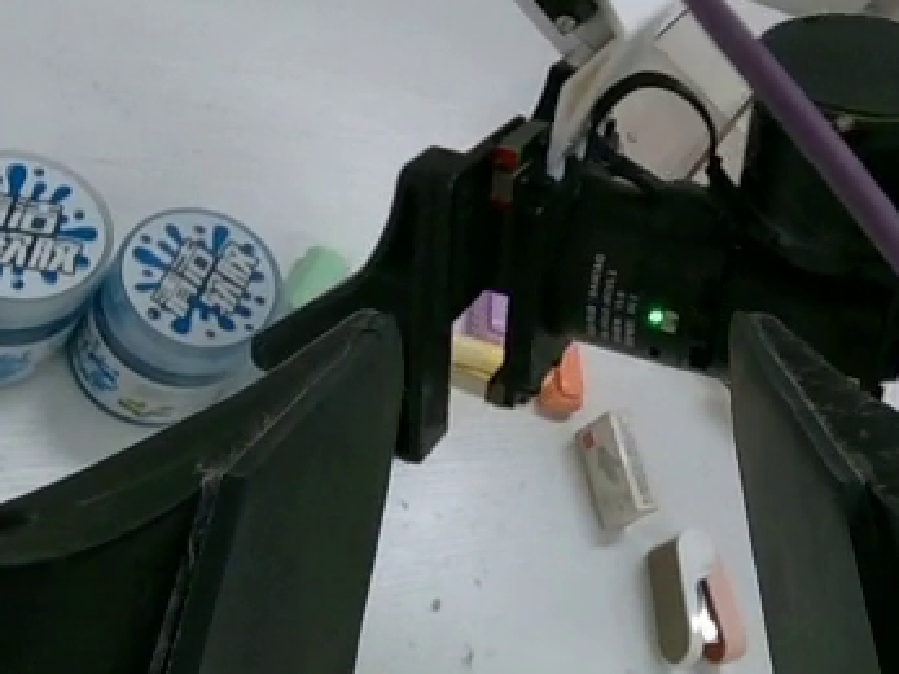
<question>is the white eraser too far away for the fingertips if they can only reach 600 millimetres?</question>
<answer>No.</answer>
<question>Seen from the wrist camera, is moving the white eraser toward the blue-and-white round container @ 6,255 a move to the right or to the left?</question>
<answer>left</answer>
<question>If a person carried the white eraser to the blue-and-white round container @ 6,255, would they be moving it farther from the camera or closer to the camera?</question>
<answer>closer</answer>
